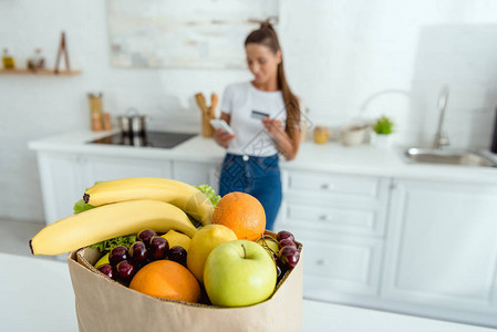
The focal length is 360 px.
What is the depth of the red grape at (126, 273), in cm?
50.4
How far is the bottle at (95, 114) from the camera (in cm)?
271.5
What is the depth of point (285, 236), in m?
0.578
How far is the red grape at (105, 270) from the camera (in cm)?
49.9
